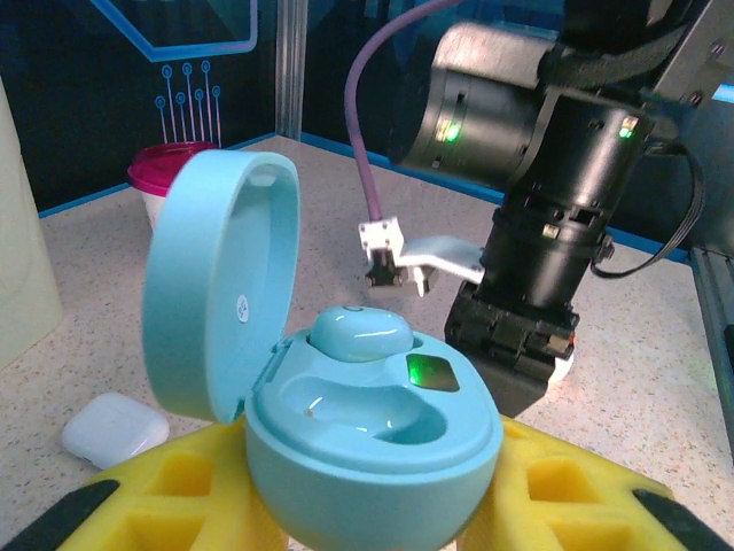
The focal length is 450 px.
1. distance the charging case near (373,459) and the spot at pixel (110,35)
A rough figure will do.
Roughly 66 cm.
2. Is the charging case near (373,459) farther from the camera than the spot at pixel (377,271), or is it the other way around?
I'd go with the spot at pixel (377,271).
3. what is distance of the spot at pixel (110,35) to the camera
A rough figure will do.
The spot at pixel (110,35) sits about 54 cm away.
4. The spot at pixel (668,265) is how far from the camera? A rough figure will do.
It's 60 cm away.
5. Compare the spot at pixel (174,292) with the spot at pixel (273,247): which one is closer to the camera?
That would be the spot at pixel (174,292).
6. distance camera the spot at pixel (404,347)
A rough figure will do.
About 9 cm.
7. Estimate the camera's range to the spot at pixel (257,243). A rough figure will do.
The spot at pixel (257,243) sits about 9 cm away.
